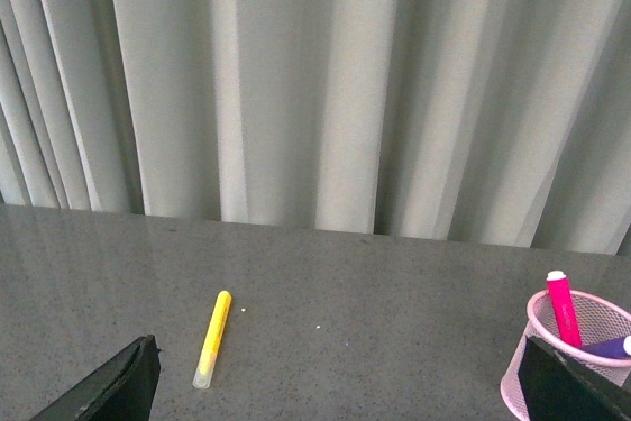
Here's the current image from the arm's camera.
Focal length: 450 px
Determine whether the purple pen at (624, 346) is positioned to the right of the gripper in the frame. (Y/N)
Y
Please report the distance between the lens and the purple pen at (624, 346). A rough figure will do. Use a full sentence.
The distance between the lens and the purple pen at (624, 346) is 33 centimetres.
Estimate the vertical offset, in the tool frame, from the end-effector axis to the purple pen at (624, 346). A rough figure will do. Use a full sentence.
The up/down offset of the purple pen at (624, 346) from the tool axis, in the tool frame, is 15 centimetres down.
